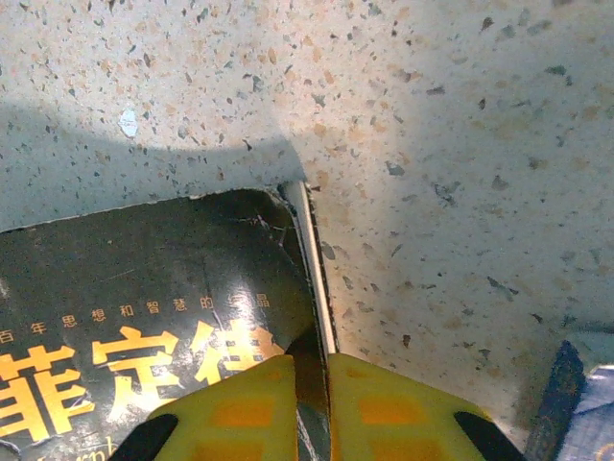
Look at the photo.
Prompt: Tell me the distance from the camera to the spot at pixel 230,272.
Response: 0.097 m

Prompt: Find out if the spot at pixel 486,28 is farther than 0.03 m from the camera
Reply YES or NO.
Response: YES

Prompt: How much more depth does the spot at pixel 271,313 have than the spot at pixel 463,134?
Response: 0.021 m

Prompt: The spot at pixel 251,393 is how far from the camera?
Response: 0.071 m

